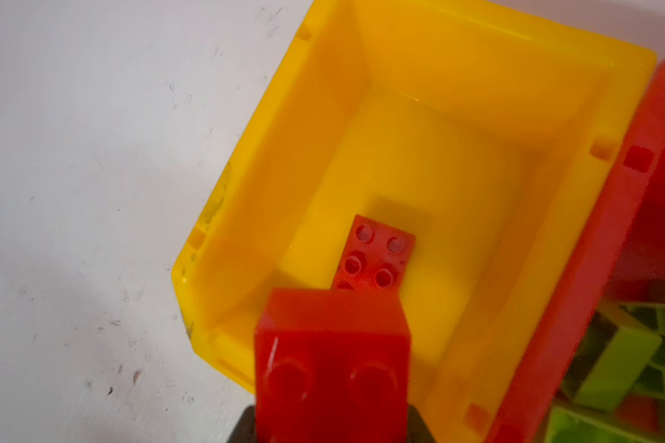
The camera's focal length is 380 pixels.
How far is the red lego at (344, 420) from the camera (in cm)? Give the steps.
True size ≈ 2.9 cm
Edge pixels: (256, 420), (406, 420)
Size in the image = 406 - 256 = 150 px
Depth = focal length · true size / size in the image = 380 · 2.9 / 150 = 7.3 cm
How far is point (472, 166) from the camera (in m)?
0.20
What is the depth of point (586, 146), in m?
0.12
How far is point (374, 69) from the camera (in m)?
0.21
